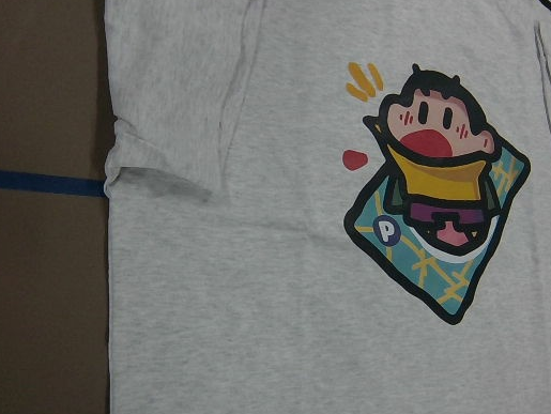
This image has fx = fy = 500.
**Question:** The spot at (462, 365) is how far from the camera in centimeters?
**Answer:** It's 39.8 centimetres away.

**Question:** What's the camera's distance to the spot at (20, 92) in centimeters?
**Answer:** Somewhere near 28.3 centimetres.

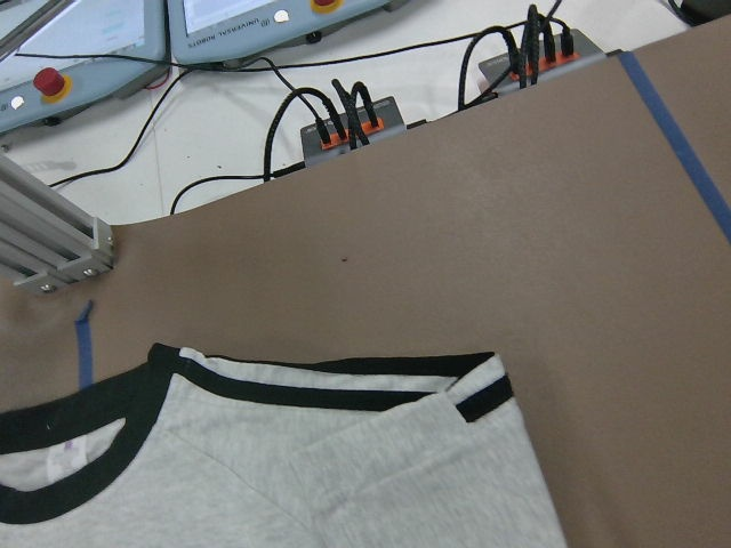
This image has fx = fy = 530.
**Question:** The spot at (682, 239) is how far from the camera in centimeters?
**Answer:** It's 29.9 centimetres away.

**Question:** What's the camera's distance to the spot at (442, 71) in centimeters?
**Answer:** Somewhere near 50.9 centimetres.

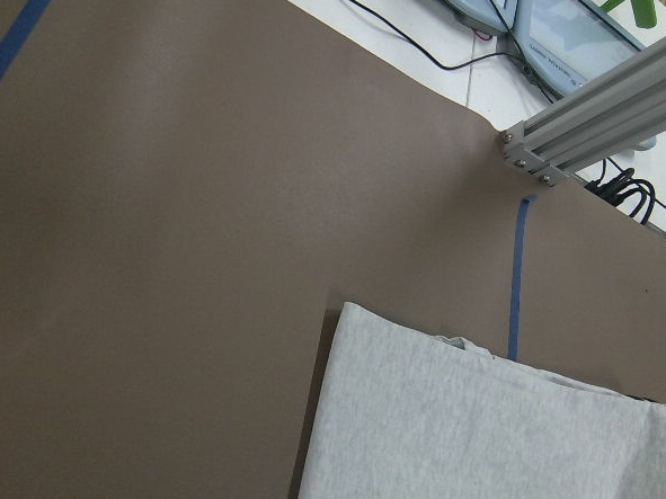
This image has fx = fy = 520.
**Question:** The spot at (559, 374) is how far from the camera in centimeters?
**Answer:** It's 44.4 centimetres away.

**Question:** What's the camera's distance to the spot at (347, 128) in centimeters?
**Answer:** Somewhere near 40.1 centimetres.

